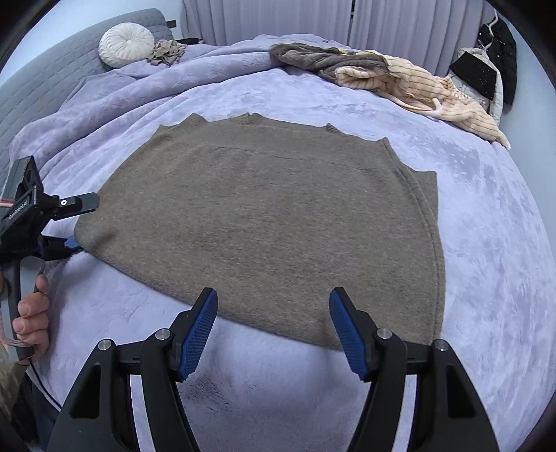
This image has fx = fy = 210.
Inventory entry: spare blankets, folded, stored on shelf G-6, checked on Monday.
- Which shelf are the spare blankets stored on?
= Shelf G-6
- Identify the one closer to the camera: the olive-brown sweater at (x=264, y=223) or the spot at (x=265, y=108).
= olive-brown sweater at (x=264, y=223)
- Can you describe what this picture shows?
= A large olive-brown piece of cloth is spread out on a bed with a pale purple cover, with black gripper fingers in front and a hand holding a device at the left.
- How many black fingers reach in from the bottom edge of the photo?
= There are two black fingers.
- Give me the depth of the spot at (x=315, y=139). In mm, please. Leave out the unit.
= 279
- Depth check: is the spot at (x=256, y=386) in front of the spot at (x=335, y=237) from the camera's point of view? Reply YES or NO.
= YES
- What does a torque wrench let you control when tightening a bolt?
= It lets you control how much turning force is applied to the bolt.
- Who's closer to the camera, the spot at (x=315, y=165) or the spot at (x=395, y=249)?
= spot at (x=395, y=249)
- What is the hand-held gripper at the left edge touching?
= A corner of the large cloth.
